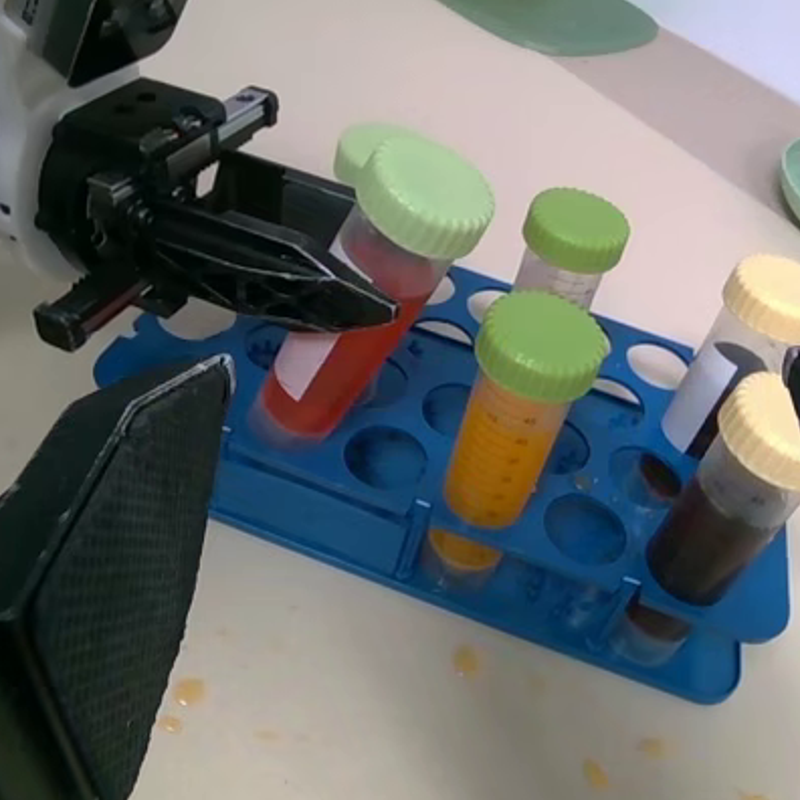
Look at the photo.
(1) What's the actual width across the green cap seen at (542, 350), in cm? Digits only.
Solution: 3.2
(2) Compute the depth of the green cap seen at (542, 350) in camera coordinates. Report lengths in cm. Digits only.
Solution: 21.0
